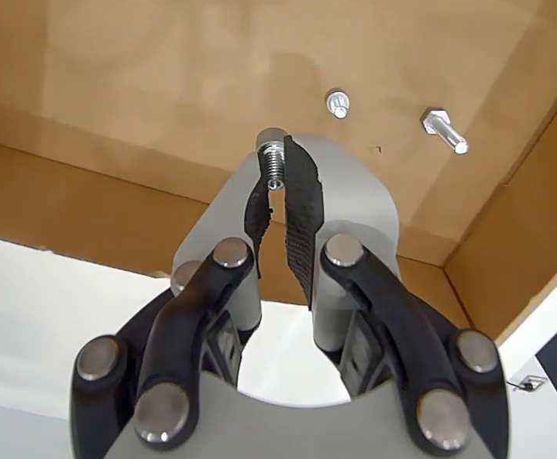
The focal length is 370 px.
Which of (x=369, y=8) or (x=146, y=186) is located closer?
(x=369, y=8)

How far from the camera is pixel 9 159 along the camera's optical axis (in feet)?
0.664

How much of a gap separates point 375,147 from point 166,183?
12.3 cm

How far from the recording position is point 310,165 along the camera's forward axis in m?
0.109

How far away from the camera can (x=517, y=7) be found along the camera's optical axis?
0.514 ft

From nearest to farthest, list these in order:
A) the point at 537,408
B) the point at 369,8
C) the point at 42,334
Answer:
1. the point at 369,8
2. the point at 42,334
3. the point at 537,408

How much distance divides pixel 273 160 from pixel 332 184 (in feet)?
0.110

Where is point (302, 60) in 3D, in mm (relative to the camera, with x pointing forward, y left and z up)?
(178, -9, 85)

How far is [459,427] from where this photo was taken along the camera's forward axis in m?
0.058

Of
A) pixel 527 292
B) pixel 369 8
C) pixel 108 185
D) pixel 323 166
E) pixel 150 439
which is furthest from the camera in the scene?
pixel 108 185

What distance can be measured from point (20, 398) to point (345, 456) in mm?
418

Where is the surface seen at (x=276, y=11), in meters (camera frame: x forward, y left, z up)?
(0.164, 0.004, 0.104)

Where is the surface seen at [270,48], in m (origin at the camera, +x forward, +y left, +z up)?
(0.174, 0.007, 0.090)

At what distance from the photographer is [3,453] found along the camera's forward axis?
17.59 inches

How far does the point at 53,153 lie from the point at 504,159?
26.1 centimetres

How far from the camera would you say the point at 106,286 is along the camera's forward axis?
278 millimetres

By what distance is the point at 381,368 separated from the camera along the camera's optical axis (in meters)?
0.078

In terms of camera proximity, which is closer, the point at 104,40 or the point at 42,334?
the point at 104,40

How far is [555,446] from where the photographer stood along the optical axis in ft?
6.469

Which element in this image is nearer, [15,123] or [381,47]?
[381,47]

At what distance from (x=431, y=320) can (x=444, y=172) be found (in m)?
0.156

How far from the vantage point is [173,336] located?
0.246 feet

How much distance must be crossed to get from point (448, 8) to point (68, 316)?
1.065 ft
